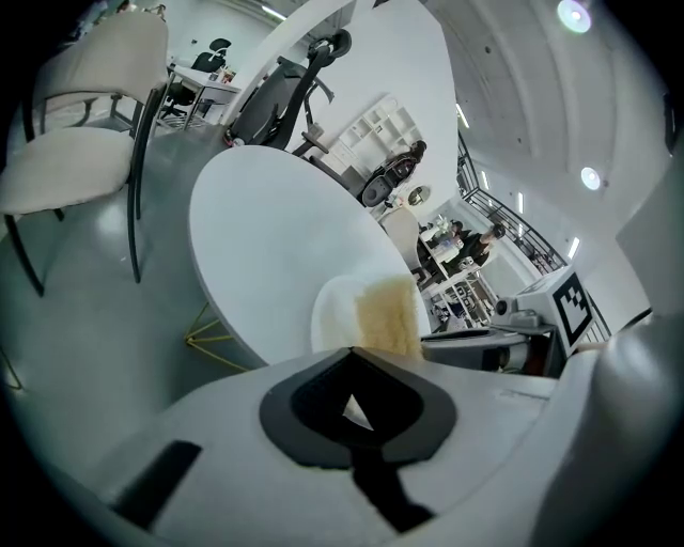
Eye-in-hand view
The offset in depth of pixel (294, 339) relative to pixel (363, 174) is -7.6ft.
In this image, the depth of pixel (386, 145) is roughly 7.9ft.
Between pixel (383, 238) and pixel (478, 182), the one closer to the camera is pixel (383, 238).
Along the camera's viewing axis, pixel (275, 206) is 0.6ft out.
